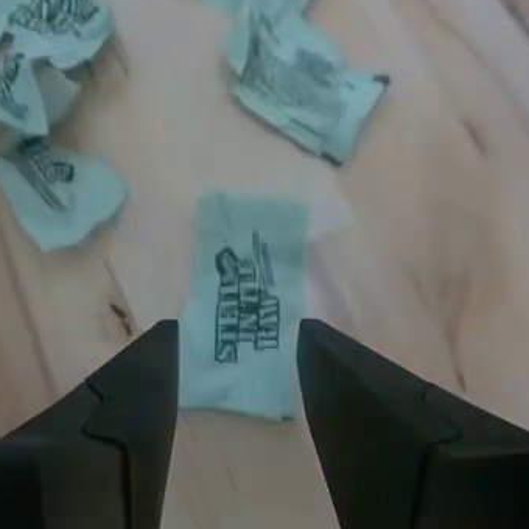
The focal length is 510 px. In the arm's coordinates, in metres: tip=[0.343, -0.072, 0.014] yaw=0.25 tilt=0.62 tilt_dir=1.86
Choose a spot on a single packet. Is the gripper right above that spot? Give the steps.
Single packet: pixel (246, 305)
Going straight down, the gripper lands at: (232, 347)
Offset right in the image ~ 0.004 m
Offset up in the image ~ 0.011 m
Image right, in the arm's axes = (cos(yaw), sin(yaw)) = (cos(0.25), sin(0.25)) = (0.969, 0.247)
Image up, in the arm's axes = (-sin(yaw), cos(yaw)) = (-0.247, 0.969)
Move = offset right * image right + offset up * image up = 0.004 * (0.969, 0.247) + 0.011 * (-0.247, 0.969) = (0.001, 0.012) m
Goal = tip + move = (0.343, -0.072) + (0.001, 0.012) = (0.344, -0.060) m
Distance to move = sqrt(0.001**2 + 0.012**2) = 0.012 m
Lined up (within 0.02 m)? 0.012 < 0.02, so yes
